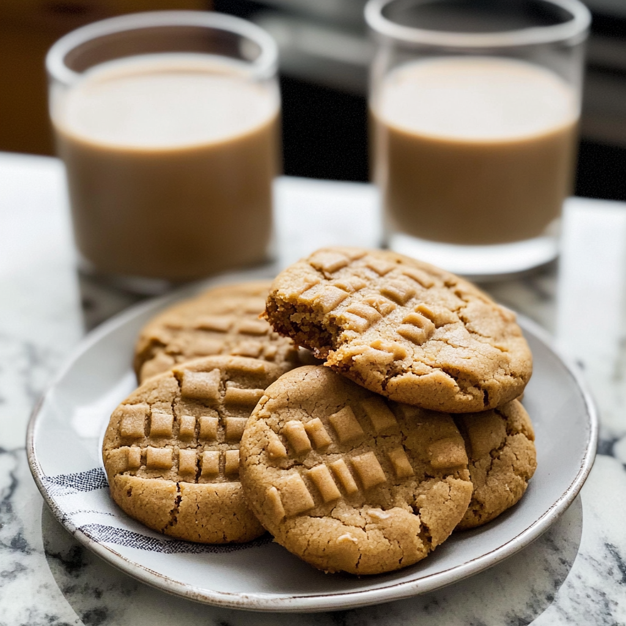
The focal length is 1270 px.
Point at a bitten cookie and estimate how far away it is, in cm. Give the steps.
Location: (402, 329)
Edge pixels: (275, 280), (528, 375)
Span in pixels = √((528 - 275)² + (375 - 280)²) = 270 px
True span ≈ 8.1 cm
Distance = focal length · true span / span in pixels = 1270 · 8.1 / 270 = 38.1 cm
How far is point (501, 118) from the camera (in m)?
0.485
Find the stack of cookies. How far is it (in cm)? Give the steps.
Location: (331, 417)
Edge pixels: (106, 436), (522, 392)
Span in pixels = √((522 - 106)² + (436 - 392)²) = 418 px
True span ≈ 12.1 cm
Distance = focal length · true span / span in pixels = 1270 · 12.1 / 418 = 36.8 cm
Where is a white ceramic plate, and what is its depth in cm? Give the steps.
Location: (263, 557)
Edge pixels: (35, 478), (570, 500)
Span in pixels = √((570 - 35)² + (500 - 478)²) = 535 px
True span ≈ 15.3 cm
Distance = focal length · true span / span in pixels = 1270 · 15.3 / 535 = 36.3 cm
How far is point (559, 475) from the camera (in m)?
0.370
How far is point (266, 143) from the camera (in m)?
0.494
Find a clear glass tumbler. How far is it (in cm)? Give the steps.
Location: (166, 145)
Edge pixels: (159, 13), (176, 282)
Span in pixels = √((176 - 159)² + (282 - 13)²) = 270 px
True span ≈ 10.5 cm
Distance = focal length · true span / span in pixels = 1270 · 10.5 / 270 = 49.4 cm
